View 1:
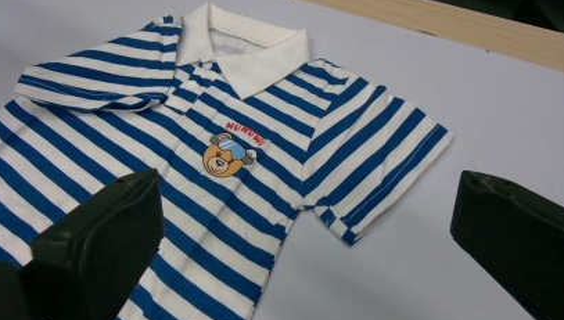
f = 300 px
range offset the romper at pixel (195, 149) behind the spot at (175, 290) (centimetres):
5.2
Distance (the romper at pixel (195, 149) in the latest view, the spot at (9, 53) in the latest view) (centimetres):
24.2
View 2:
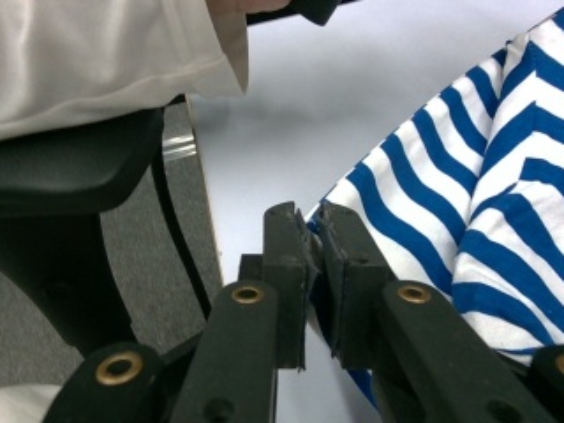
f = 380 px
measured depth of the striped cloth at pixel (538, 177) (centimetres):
16.9
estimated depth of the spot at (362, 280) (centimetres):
7.8
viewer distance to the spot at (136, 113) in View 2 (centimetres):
20.3
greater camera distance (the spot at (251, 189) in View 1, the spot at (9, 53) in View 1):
spot at (9, 53) in View 1
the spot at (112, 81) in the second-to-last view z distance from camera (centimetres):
25.7
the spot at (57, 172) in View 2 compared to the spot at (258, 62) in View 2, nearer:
spot at (57, 172) in View 2
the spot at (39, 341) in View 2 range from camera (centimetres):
89.8
